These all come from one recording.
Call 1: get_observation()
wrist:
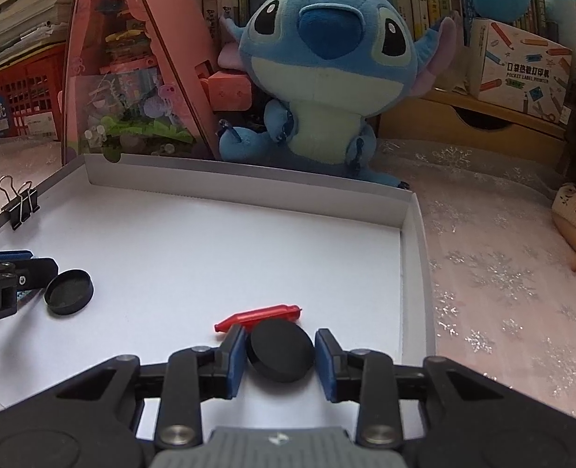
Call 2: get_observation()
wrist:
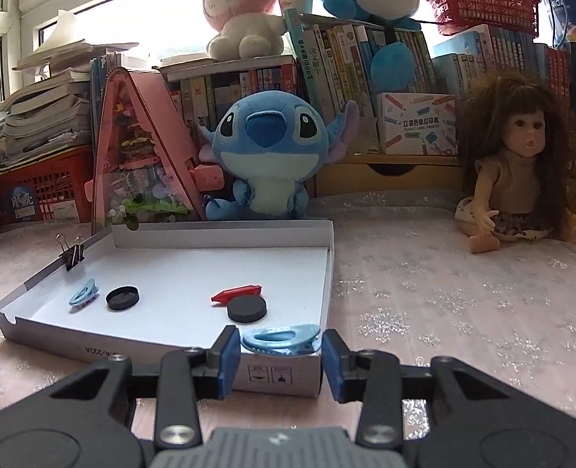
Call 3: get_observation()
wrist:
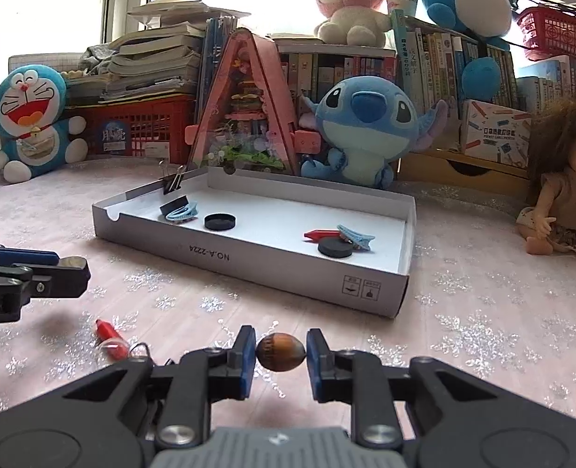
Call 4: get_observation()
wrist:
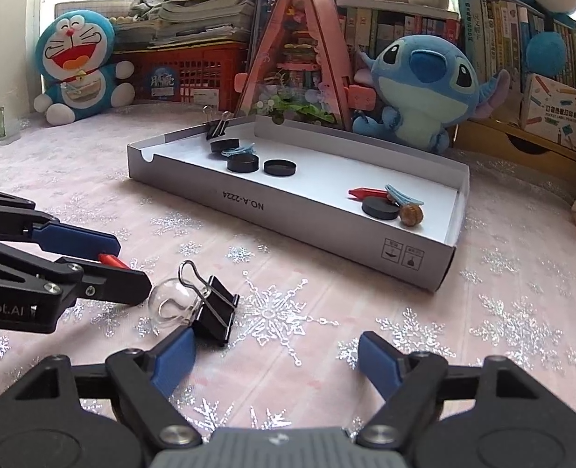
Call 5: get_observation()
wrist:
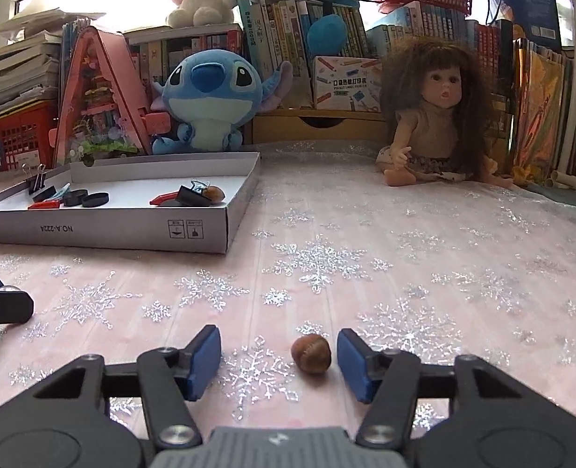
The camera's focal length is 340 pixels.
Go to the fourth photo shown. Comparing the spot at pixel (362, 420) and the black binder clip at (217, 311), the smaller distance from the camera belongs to the spot at pixel (362, 420).
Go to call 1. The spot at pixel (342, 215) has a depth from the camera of 26.4 centimeters.
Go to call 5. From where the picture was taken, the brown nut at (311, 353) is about 14.7 centimeters away.
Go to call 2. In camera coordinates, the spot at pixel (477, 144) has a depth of 41.0 centimeters.
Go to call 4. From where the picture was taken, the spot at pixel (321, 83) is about 45.1 centimeters away.
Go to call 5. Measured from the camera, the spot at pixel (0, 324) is 14.3 centimeters away.
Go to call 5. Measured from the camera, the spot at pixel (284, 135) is 57.9 centimeters away.
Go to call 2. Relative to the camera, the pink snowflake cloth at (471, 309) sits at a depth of 27.4 centimeters.
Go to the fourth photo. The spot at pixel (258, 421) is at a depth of 12.9 centimeters.
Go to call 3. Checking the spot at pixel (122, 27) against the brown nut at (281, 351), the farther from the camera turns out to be the spot at pixel (122, 27).
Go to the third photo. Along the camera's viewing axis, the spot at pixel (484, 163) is 50.8 centimeters out.
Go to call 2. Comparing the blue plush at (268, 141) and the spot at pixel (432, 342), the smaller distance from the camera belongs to the spot at pixel (432, 342).
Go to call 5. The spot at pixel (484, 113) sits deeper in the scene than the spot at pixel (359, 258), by 19.2 centimeters.
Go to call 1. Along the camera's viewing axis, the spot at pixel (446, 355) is 17.1 centimeters out.
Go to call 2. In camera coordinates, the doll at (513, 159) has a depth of 39.0 centimeters.
